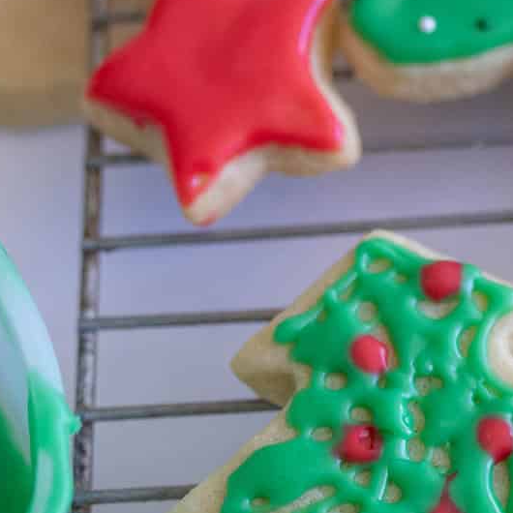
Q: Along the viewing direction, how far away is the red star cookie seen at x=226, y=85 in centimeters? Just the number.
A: 32.9
